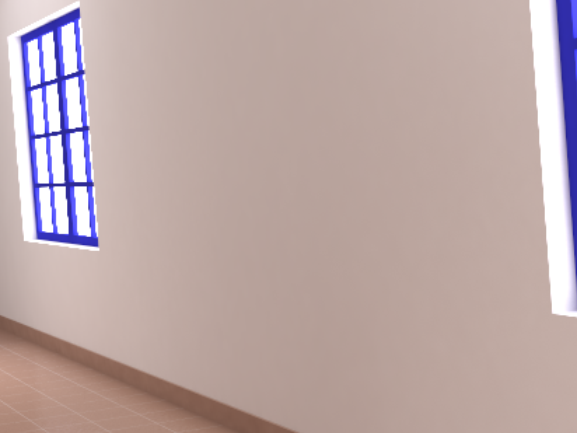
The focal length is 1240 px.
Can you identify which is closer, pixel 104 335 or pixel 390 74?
pixel 390 74

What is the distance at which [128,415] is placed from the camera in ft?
19.4

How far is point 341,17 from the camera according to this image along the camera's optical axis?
4.33 m

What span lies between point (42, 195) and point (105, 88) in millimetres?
2157

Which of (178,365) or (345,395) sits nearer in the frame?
(345,395)

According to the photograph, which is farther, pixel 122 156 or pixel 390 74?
pixel 122 156

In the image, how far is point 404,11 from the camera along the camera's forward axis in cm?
397

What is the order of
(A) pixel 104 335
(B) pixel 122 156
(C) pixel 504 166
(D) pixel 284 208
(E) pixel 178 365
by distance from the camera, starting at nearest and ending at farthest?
1. (C) pixel 504 166
2. (D) pixel 284 208
3. (E) pixel 178 365
4. (B) pixel 122 156
5. (A) pixel 104 335

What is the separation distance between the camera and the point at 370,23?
164 inches

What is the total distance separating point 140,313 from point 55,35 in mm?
2213

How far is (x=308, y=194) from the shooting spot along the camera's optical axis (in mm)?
4659

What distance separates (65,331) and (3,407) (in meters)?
1.56

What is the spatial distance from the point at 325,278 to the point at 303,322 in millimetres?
279

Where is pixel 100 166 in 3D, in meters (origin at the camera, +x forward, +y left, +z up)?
(6.87, 1.05, 0.28)

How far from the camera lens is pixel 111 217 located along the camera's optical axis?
6775 mm

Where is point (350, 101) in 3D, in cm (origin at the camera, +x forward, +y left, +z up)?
(432, -21, 40)

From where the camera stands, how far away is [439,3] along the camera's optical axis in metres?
3.79

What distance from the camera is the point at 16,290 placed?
29.2 ft

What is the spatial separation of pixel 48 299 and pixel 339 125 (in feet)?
13.8

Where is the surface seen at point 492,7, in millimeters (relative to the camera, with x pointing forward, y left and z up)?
(3566, -566, 586)

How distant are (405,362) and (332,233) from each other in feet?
1.95

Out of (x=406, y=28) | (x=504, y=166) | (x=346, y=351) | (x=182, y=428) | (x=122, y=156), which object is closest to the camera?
(x=504, y=166)

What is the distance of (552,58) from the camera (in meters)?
3.45
